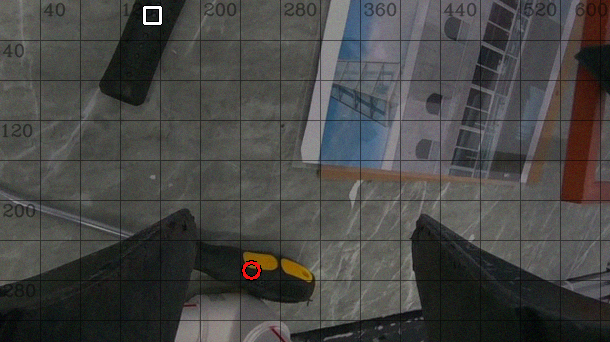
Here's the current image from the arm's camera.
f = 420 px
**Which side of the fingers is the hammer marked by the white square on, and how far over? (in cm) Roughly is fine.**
7 cm to the left.

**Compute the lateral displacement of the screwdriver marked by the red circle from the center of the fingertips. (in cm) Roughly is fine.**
4 cm to the left.

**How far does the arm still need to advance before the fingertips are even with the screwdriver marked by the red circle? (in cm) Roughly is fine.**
Approx. 3 cm.

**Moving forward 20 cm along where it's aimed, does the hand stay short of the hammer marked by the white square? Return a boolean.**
False

